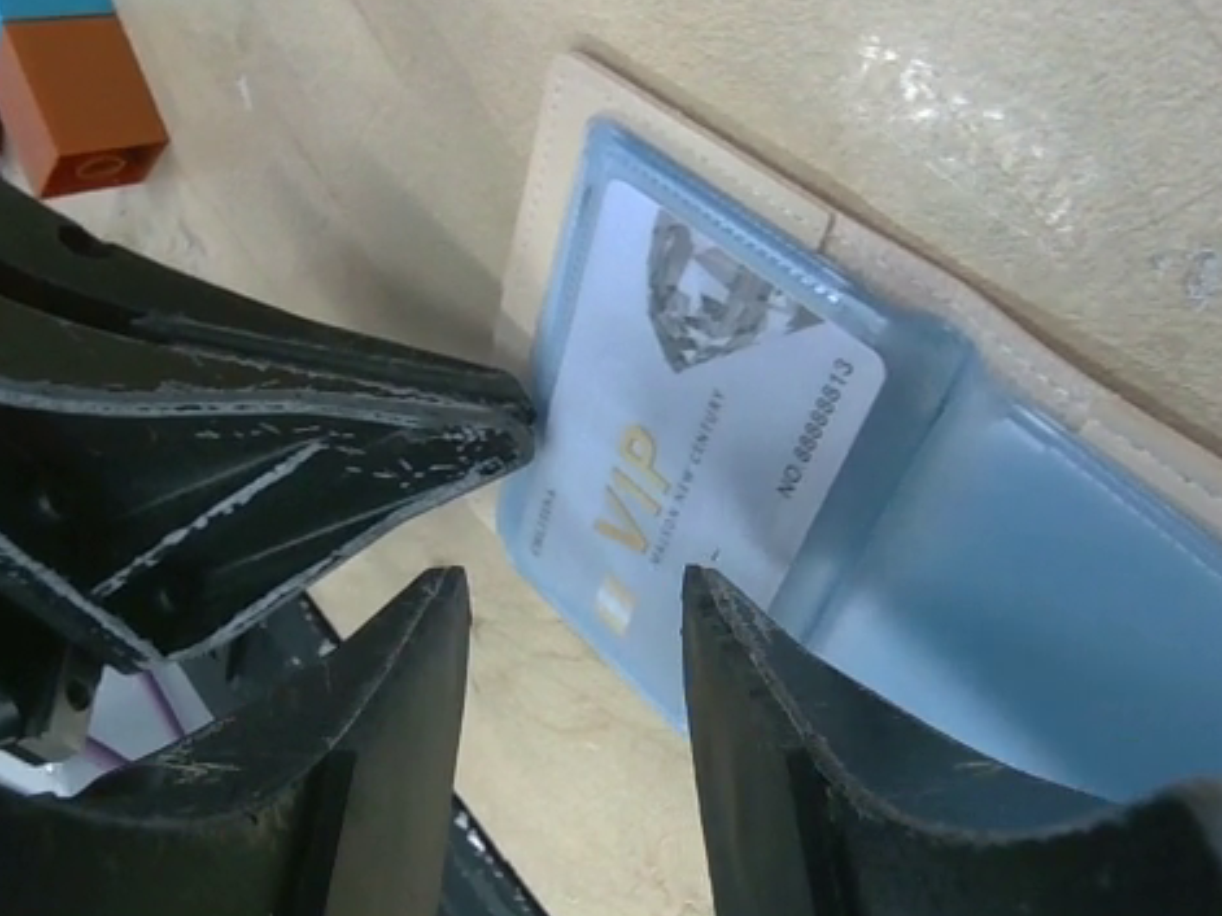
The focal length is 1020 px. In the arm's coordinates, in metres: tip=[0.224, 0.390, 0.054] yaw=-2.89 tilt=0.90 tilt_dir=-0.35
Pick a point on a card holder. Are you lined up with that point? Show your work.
Card holder: at (784, 424)
Where the gripper would land if lowered straight down: (701, 525)
Offset right in the image ≈ 0.016 m
Offset up in the image ≈ 0.023 m
Image right, in the arm's axes = (cos(yaw), sin(yaw)) = (cos(-2.89), sin(-2.89)) = (-0.969, -0.249)
Image up, in the arm's axes = (-sin(yaw), cos(yaw)) = (0.249, -0.969)
Move = offset right × image right + offset up × image up = 0.016 × (-0.969, -0.249) + 0.023 × (0.249, -0.969) = (-0.010, -0.026) m
New position = tip + move = (0.224, 0.390) + (-0.010, -0.026) = (0.214, 0.364) m
Distance to move = √((-0.010)² + (-0.026)²) = 0.028 m
Lined up (within 0.02 m)? 0.028 ≥ 0.02, so no
